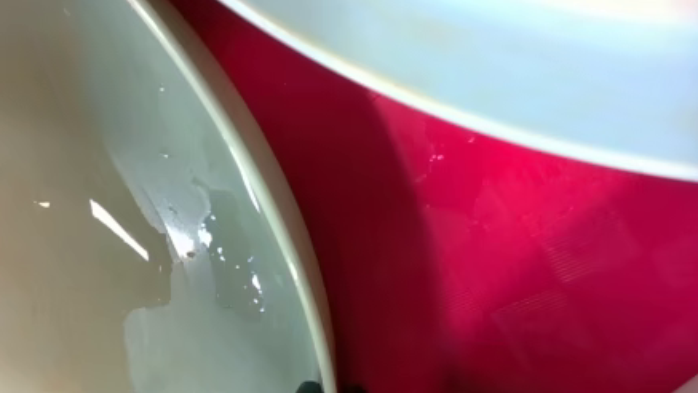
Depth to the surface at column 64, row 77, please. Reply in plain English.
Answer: The surface at column 64, row 77 is at a depth of 0.086 metres.
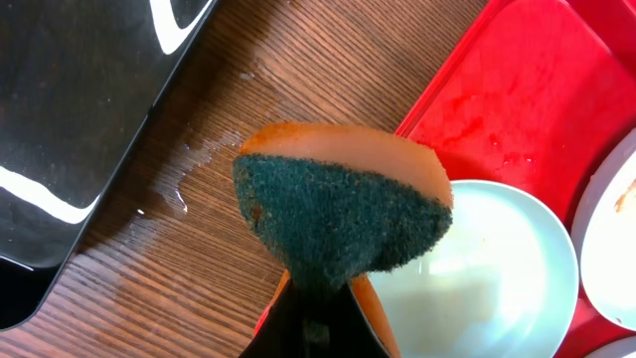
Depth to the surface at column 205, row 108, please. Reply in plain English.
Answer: The surface at column 205, row 108 is at a depth of 0.167 metres.
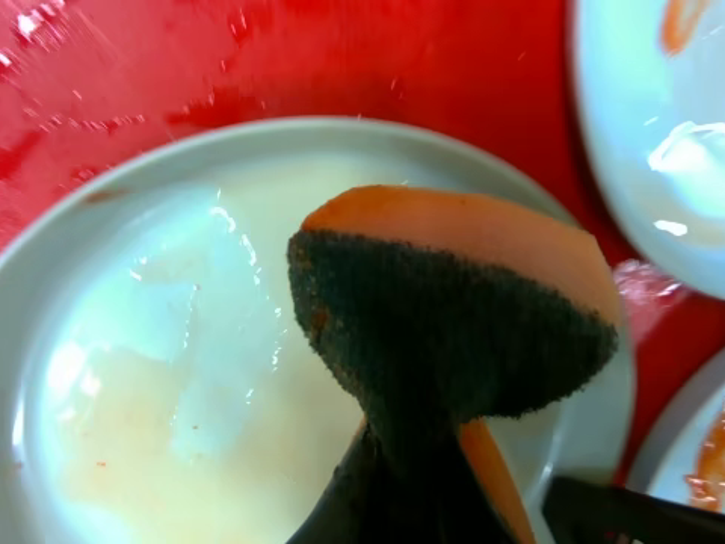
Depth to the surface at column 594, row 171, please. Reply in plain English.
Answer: The surface at column 594, row 171 is at a depth of 0.138 metres.
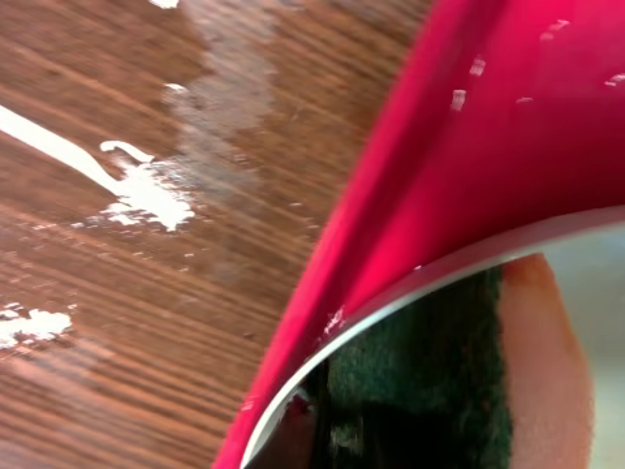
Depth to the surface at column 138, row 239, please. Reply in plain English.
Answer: The surface at column 138, row 239 is at a depth of 0.100 metres.
